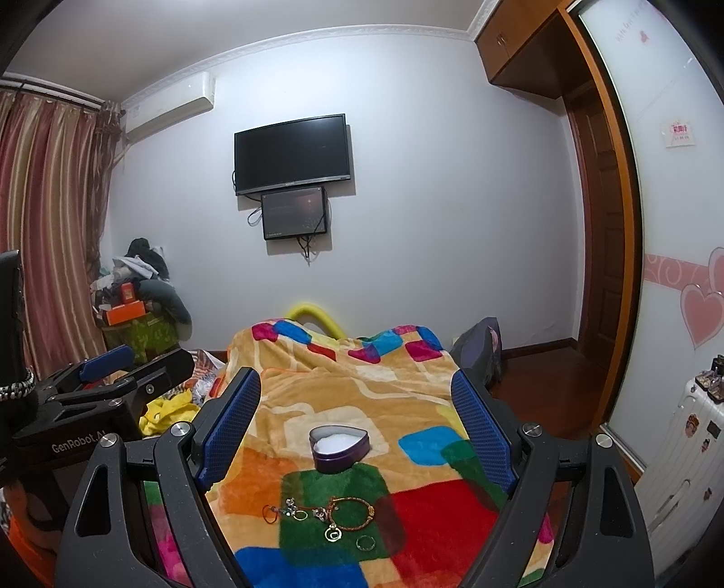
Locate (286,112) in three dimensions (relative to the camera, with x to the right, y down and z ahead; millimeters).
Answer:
(-428, -1213, 1489)

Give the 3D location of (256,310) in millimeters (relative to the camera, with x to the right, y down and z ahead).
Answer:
(-635, 76, 1774)

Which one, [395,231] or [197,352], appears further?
[395,231]

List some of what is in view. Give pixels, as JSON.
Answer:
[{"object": "bracelet", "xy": [351, 514]}, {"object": "suitcase", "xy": [679, 457]}]

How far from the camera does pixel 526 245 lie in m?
1.624

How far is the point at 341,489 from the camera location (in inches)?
12.98

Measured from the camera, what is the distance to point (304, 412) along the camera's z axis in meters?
0.541

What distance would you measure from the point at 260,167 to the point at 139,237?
1156 mm

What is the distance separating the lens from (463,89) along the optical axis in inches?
55.27

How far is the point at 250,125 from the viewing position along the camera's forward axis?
4.953ft

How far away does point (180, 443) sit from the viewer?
6.7cm

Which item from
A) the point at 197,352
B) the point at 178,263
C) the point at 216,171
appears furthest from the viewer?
the point at 178,263

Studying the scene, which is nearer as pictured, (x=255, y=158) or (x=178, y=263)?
(x=255, y=158)

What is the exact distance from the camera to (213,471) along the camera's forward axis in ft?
0.225

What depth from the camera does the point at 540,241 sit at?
5.293 ft

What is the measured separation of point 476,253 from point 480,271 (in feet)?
0.389

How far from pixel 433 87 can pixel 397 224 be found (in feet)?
3.367

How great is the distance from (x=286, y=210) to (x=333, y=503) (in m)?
1.530
